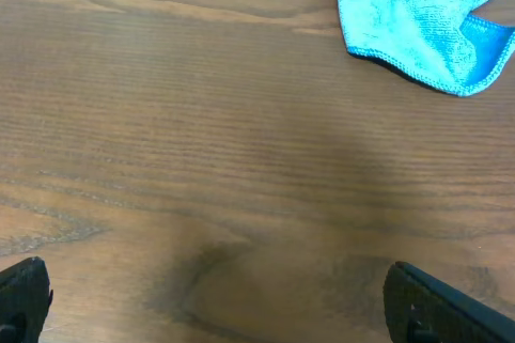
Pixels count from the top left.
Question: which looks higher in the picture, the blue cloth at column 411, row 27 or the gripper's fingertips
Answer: the blue cloth at column 411, row 27

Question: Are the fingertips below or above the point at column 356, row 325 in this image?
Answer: above

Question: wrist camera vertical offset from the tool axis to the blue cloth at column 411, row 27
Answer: 5.4cm up

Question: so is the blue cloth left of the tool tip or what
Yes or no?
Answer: no

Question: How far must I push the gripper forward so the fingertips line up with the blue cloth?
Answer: roughly 22.5cm

